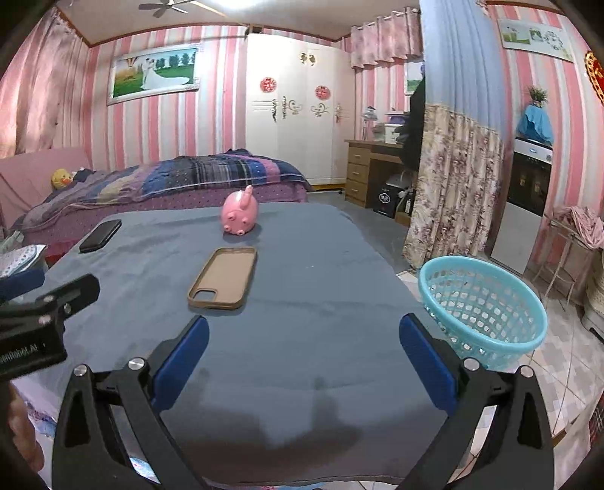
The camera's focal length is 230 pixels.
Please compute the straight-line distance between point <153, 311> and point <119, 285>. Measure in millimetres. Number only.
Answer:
108
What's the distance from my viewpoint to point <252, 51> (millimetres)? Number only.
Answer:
2001
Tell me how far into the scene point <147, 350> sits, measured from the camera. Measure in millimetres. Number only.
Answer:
190
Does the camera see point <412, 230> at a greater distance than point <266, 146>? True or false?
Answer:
False
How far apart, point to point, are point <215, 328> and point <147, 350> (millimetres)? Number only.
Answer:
86
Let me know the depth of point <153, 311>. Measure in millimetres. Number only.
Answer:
246
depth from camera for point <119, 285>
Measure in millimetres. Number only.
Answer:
282
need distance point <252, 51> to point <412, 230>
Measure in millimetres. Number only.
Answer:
2692
